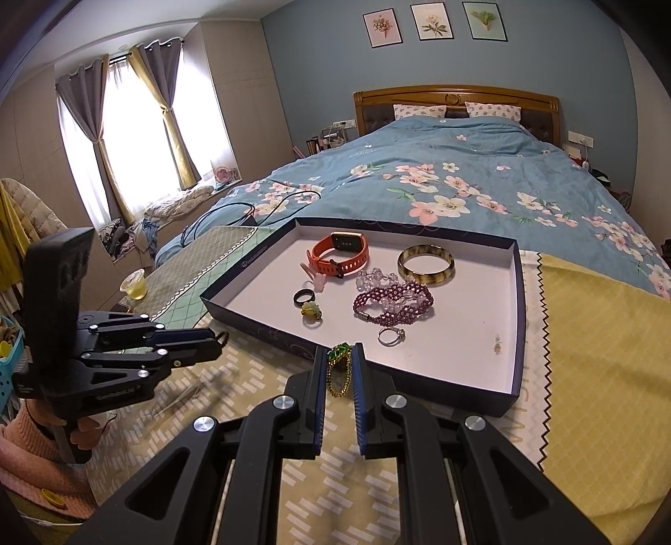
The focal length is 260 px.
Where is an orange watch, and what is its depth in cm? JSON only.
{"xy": [355, 243], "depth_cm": 30.2}
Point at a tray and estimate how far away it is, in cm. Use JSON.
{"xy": [448, 362], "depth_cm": 17.5}
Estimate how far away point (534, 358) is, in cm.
15.4
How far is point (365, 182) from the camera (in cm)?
64.1
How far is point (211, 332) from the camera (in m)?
0.20
